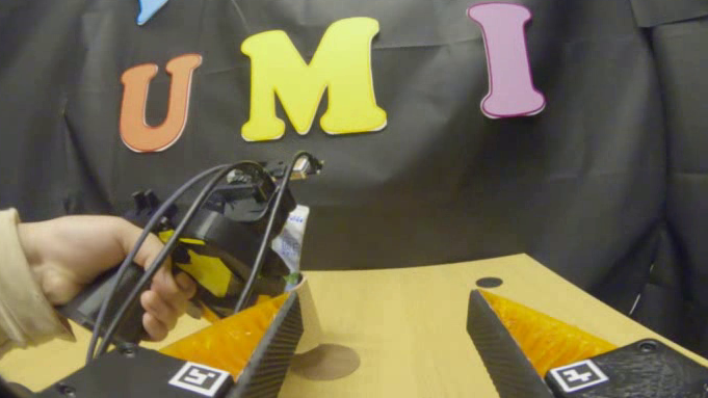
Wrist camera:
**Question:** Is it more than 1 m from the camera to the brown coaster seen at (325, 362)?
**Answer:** no

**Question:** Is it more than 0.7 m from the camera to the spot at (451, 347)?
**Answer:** no

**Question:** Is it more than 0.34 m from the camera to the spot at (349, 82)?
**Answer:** yes

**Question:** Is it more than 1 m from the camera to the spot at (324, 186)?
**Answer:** no

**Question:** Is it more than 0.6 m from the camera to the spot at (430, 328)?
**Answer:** no

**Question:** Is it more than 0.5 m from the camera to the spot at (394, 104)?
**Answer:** yes

